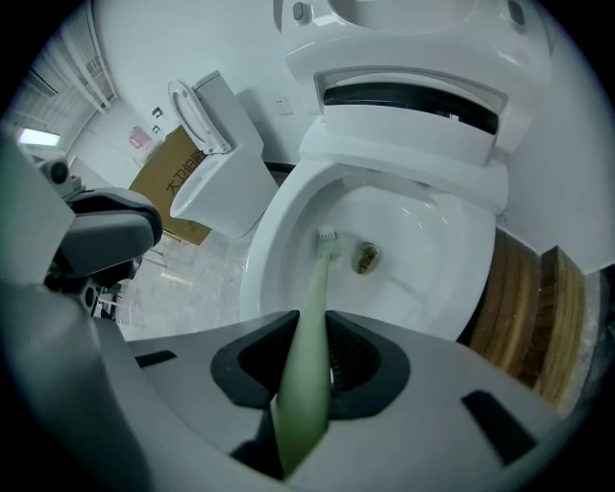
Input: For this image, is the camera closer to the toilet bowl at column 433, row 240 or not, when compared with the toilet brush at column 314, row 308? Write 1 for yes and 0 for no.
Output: 0
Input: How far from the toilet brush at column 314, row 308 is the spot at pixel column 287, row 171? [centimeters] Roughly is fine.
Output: 103 centimeters
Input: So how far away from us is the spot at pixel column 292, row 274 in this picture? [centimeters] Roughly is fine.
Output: 33 centimeters
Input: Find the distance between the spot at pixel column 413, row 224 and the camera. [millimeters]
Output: 295 millimeters
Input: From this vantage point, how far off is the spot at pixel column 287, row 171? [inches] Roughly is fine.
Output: 38 inches
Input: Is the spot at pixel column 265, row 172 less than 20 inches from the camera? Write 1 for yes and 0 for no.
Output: 0
